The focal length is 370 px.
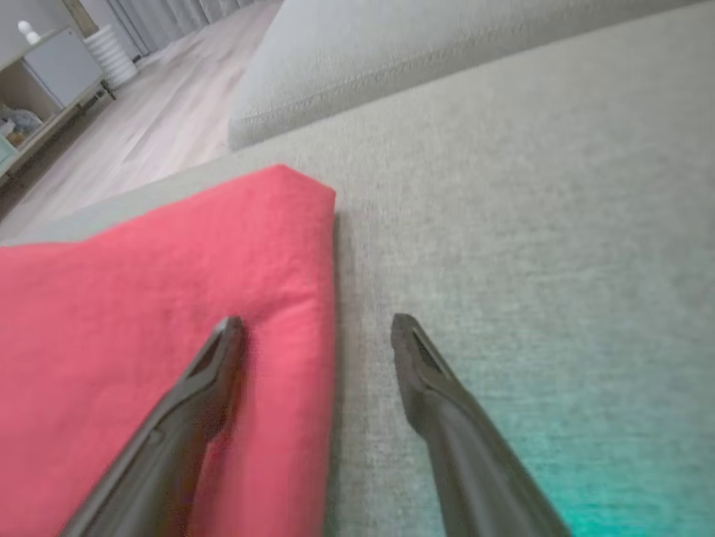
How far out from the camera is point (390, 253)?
132 mm

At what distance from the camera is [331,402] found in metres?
0.09

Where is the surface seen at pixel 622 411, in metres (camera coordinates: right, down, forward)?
(0.056, 0.030, 0.081)

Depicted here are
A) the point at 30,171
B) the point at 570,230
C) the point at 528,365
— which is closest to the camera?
the point at 528,365

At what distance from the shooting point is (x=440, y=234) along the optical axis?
131mm

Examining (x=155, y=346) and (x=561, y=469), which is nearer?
(x=561, y=469)

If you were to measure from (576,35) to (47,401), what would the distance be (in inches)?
17.36

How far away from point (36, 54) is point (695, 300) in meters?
2.88

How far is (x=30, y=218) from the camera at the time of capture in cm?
148.2

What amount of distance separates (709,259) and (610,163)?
0.05 m

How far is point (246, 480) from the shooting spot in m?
0.07

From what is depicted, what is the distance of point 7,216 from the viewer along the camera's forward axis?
1.63 metres

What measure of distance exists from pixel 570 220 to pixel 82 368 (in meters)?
0.15

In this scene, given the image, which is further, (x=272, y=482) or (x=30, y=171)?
(x=30, y=171)

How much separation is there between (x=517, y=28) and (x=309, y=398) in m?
0.39

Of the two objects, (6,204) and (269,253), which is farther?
(6,204)

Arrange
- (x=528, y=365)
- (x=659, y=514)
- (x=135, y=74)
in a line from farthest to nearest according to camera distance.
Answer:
(x=135, y=74) → (x=528, y=365) → (x=659, y=514)

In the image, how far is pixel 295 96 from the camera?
405mm

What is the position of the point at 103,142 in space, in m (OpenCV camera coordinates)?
(-1.353, -0.683, 1.847)

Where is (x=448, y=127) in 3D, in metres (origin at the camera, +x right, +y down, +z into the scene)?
(0.042, -0.066, 0.184)

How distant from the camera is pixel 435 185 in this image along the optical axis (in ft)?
0.50

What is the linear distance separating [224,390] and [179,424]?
15 mm

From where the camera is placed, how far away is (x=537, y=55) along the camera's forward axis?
223 millimetres
